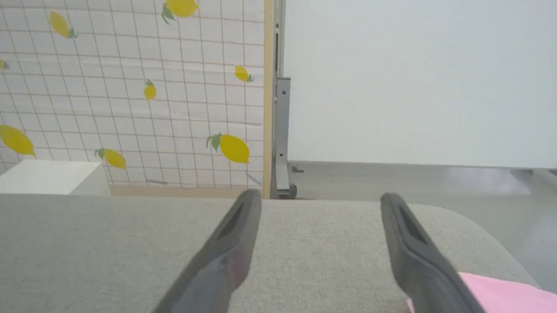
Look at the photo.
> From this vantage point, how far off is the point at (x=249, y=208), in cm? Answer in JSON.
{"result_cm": 9.8}
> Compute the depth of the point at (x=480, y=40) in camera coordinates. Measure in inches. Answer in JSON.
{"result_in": 34.5}
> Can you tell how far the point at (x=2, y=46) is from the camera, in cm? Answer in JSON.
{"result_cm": 76.5}
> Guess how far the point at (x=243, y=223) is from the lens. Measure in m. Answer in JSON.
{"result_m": 0.091}
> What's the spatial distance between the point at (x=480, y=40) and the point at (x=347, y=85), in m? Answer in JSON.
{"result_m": 0.422}
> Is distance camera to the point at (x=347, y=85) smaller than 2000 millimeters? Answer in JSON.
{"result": true}
